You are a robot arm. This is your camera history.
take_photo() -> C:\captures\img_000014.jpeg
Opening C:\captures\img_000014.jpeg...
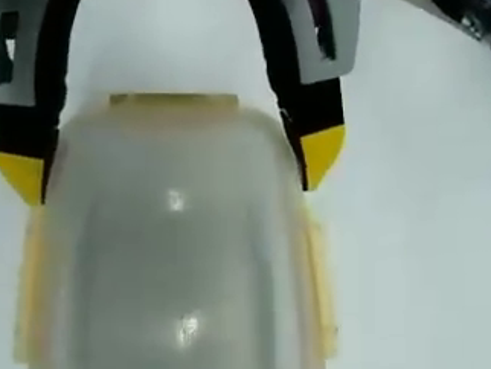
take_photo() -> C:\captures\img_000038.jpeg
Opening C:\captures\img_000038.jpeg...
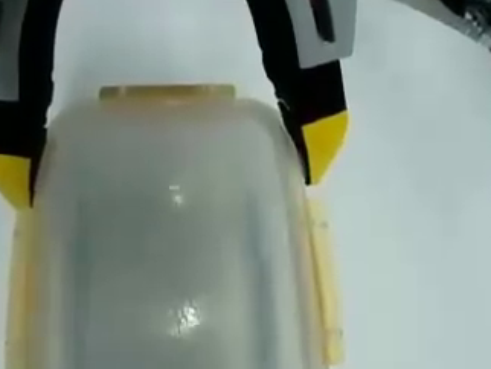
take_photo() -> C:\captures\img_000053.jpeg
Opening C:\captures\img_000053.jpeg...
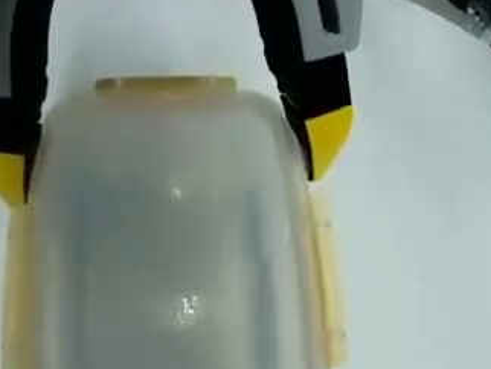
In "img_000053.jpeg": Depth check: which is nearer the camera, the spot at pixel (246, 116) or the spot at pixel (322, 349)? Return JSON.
{"value": "spot at pixel (322, 349)"}

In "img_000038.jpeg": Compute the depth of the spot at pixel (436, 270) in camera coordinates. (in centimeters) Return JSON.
{"value_cm": 21.4}

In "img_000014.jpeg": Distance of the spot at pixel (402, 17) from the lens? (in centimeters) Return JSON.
{"value_cm": 49.7}

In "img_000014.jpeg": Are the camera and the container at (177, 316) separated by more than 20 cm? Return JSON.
{"value": false}

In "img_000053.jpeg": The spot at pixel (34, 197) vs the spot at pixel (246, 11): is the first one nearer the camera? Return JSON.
{"value": true}

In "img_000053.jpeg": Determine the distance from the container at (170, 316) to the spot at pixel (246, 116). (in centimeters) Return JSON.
{"value_cm": 10.1}

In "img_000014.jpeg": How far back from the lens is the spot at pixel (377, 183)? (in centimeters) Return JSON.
{"value_cm": 24.8}

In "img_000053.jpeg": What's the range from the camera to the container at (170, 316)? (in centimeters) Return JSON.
{"value_cm": 12.2}

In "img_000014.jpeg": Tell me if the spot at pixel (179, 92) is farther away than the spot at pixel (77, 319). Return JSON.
{"value": true}

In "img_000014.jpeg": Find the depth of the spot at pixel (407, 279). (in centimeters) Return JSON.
{"value_cm": 21.1}

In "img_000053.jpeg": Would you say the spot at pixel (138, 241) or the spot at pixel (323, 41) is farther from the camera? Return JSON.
{"value": "spot at pixel (138, 241)"}

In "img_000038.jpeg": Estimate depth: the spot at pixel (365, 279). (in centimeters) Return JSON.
{"value_cm": 19.5}

